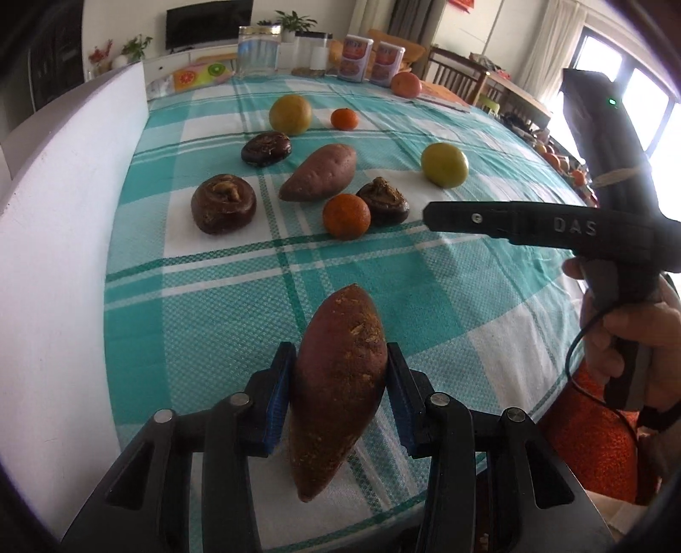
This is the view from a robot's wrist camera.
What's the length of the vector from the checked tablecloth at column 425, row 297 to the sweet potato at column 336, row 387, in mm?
Straight line: 100 millimetres.
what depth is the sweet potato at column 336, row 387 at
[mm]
That's 90 millimetres.
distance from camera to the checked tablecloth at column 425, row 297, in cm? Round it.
17 centimetres.
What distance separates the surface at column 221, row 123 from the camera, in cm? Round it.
26 centimetres from the camera.
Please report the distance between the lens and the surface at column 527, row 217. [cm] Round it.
Looks like 9 centimetres.
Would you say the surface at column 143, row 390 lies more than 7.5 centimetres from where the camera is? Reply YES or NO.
YES
